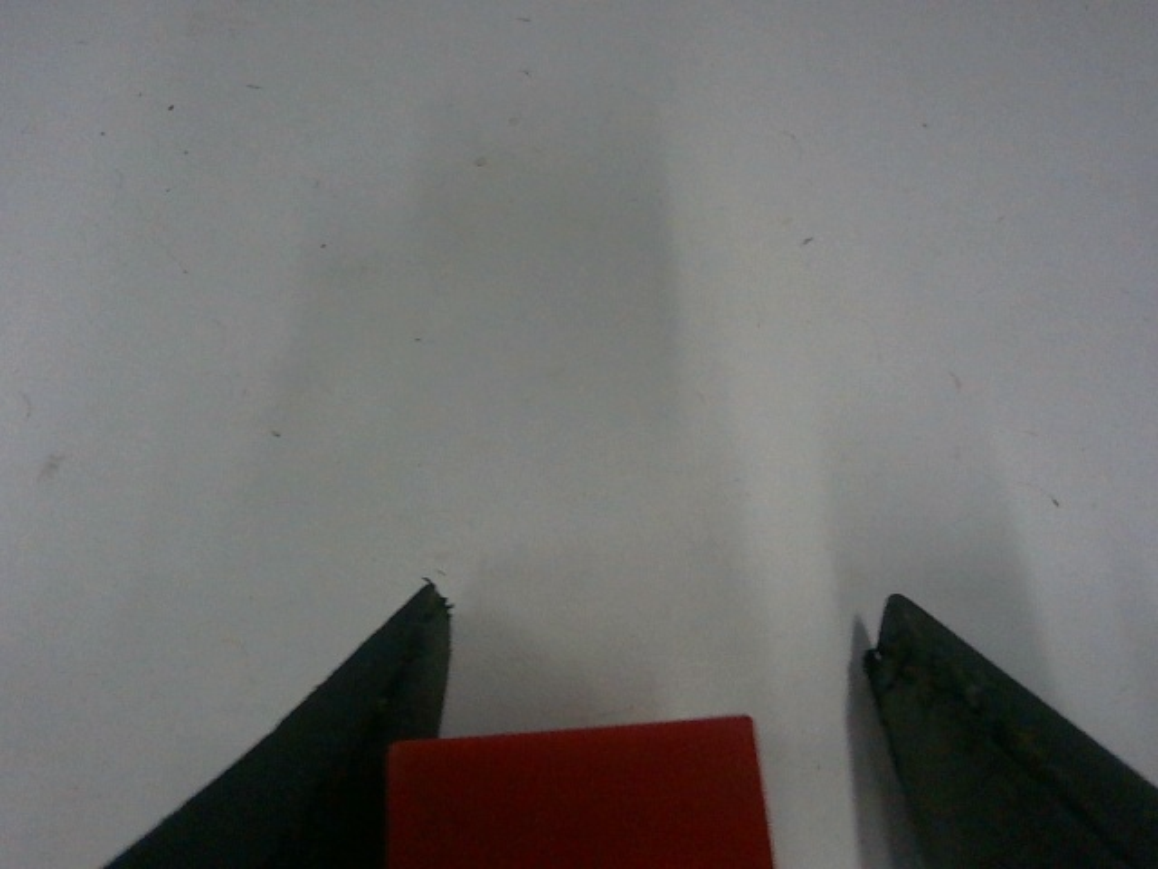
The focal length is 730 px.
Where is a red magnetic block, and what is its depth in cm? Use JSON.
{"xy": [664, 795], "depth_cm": 6.5}
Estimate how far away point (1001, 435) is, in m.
0.119
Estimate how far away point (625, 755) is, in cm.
6.7
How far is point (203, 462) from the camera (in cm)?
11.2
